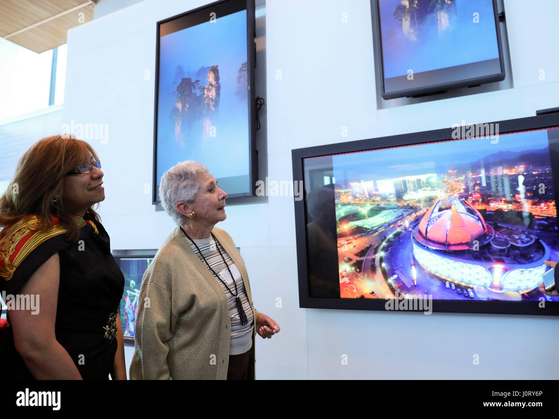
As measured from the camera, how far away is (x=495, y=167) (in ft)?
6.01

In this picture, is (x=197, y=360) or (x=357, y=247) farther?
(x=357, y=247)

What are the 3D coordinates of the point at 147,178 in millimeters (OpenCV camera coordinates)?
(-1108, -264, 3019)

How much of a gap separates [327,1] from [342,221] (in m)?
1.52

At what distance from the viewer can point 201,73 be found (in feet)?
9.08

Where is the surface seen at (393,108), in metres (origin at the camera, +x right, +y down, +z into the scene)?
(0.69, -0.61, 2.18)

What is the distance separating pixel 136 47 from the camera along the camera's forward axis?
10.7 feet

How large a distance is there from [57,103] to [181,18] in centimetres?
228

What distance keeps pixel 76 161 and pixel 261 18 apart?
6.61ft

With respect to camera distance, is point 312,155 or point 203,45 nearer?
point 312,155

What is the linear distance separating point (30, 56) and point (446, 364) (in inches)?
223

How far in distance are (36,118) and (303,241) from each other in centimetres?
380

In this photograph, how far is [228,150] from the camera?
2597 millimetres

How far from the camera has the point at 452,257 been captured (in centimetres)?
187

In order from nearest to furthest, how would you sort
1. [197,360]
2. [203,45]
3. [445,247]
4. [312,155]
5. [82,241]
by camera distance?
[82,241] → [197,360] → [445,247] → [312,155] → [203,45]

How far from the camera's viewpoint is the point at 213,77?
8.91ft

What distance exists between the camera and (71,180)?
124cm

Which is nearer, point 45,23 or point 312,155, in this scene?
point 312,155

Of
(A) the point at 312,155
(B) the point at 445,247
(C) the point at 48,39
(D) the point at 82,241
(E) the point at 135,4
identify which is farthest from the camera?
(C) the point at 48,39

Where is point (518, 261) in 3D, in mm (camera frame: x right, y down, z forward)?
(1167, 254, 1752)

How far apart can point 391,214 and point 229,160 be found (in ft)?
3.94

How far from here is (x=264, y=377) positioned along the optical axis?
2.37 meters

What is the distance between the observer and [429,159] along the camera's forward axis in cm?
197
